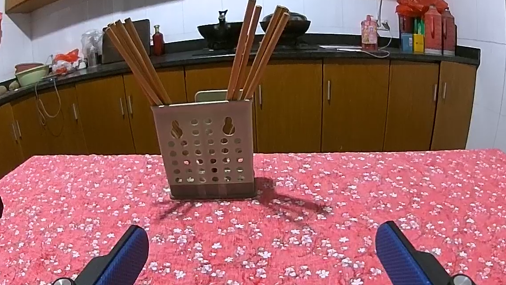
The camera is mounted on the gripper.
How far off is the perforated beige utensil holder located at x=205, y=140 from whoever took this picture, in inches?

Roughly 14.1 inches

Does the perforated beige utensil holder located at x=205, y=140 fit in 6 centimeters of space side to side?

No

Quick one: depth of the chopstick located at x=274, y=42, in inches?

Roughly 11.4 inches

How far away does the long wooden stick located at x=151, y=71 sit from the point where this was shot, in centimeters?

Roughly 30.8 centimeters

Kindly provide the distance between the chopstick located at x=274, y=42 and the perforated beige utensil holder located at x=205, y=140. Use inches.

Roughly 6.1 inches

